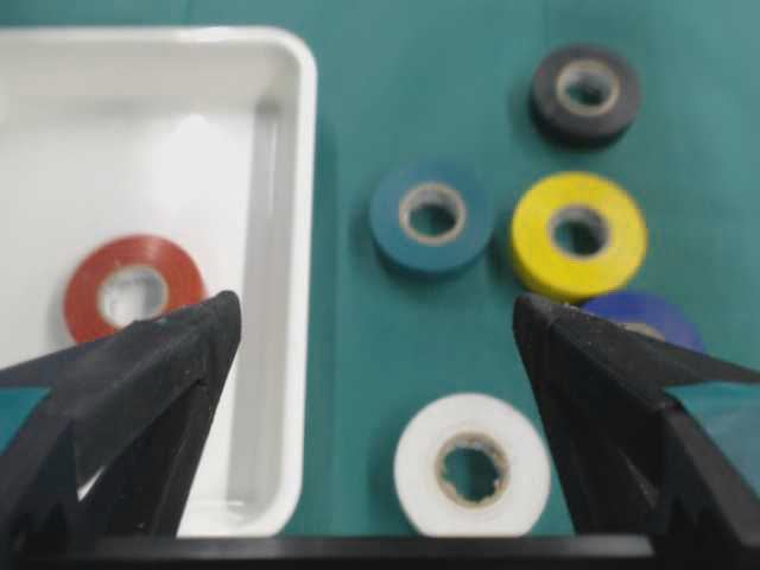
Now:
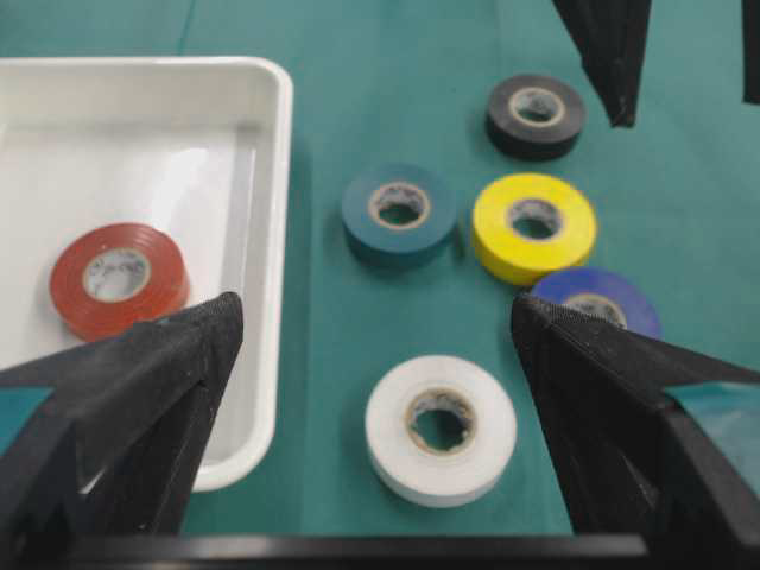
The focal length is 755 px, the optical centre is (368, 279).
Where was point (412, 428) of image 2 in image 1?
[442, 476]
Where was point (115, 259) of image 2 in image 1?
[131, 277]
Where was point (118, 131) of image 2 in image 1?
[128, 114]
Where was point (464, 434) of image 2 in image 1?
[496, 483]
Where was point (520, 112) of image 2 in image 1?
[569, 94]
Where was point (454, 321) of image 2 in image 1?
[488, 344]
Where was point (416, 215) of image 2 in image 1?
[450, 224]
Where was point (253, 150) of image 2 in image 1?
[273, 136]
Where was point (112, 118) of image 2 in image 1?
[121, 99]
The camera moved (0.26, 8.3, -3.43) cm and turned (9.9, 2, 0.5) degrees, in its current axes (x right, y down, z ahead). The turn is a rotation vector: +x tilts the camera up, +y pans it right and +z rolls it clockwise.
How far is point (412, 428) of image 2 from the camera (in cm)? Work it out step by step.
Match in image 1: (442, 476)
Lens distortion: small
Without the rotation = (442, 476) rotated by (-9.9, -2, -0.5) degrees = (422, 622)
Parallax in y = 622 - 428 = 194 px
Pixels from centre = 622 - 279 = 343 px
Depth = (focal length * move down - pixels from centre * move ahead) / parallax = (755 * 8.3 - 343 * (-3.43)) / 194 = (6266.5 - (-1176.49)) / 194 = 7442.99 / 194 = 38.4 cm
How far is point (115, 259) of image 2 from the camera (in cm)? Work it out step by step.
Match in image 1: (131, 277)
Lens distortion: small
Without the rotation = (131, 277) rotated by (-9.9, -2, -0.5) degrees = (98, 412)
Parallax in y = 412 - 259 = 153 px
Pixels from centre = 412 - 279 = 133 px
Depth = (focal length * move down - pixels from centre * move ahead) / parallax = (755 * 8.3 - 133 * (-3.43)) / 153 = (6266.5 - (-456.19)) / 153 = 6722.69 / 153 = 43.9 cm
